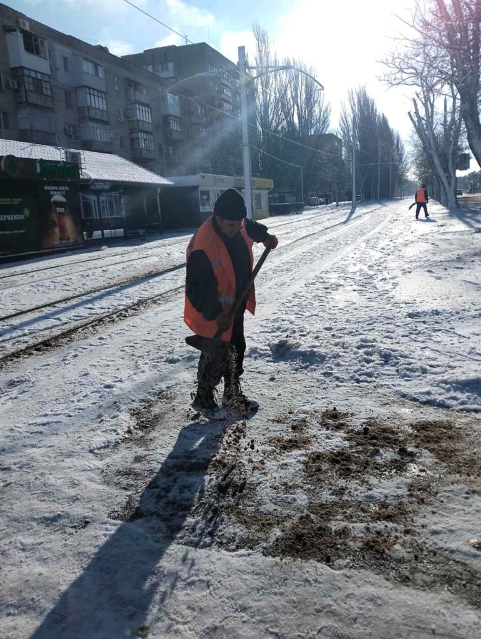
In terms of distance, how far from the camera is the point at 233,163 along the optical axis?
49188 millimetres

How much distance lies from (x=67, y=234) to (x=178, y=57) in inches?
1803

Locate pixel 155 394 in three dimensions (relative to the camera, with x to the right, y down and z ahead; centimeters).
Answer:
(-71, 63, 400)

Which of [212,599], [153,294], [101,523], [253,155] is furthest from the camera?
[253,155]

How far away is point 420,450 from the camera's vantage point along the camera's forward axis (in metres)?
2.94

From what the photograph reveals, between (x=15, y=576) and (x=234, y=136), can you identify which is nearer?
(x=15, y=576)

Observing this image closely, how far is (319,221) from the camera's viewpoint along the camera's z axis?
28.2m

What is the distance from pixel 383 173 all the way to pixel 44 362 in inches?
3087

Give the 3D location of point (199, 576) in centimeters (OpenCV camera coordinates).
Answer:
(-17, 109, 204)

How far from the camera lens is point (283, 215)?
1683 inches

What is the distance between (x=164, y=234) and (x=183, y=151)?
2805cm

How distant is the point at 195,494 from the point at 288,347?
2517 mm

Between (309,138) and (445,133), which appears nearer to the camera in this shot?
(445,133)

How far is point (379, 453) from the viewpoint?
2.93 metres

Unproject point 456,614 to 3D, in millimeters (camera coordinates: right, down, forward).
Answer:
(799, 1094, 1777)

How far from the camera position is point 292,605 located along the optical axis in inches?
73.9

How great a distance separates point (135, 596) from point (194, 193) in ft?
89.6

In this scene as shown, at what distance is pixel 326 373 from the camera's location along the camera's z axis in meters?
4.28

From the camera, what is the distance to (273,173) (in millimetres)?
51000

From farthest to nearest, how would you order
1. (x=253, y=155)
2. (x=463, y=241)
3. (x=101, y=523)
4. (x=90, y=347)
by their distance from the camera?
(x=253, y=155), (x=463, y=241), (x=90, y=347), (x=101, y=523)

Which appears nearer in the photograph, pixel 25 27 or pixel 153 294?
pixel 153 294

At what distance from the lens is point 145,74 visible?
1726 inches

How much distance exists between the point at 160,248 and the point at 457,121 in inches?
698
